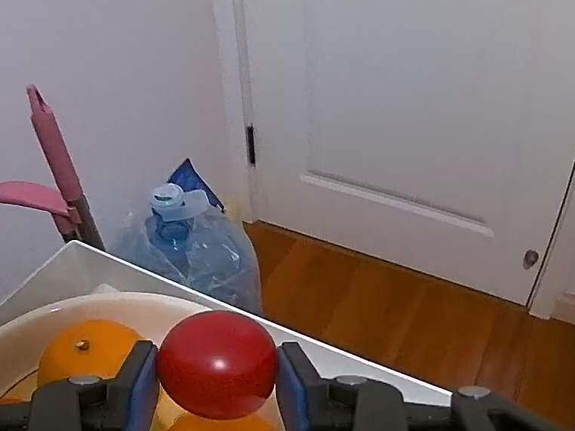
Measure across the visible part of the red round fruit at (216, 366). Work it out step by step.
Real size ≈ 2.7 cm
Edges: (216, 311), (216, 418)
Size in the image = 418 - 311 = 107 px
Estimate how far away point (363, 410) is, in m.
0.09
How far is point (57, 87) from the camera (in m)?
0.91
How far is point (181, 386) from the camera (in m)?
0.13
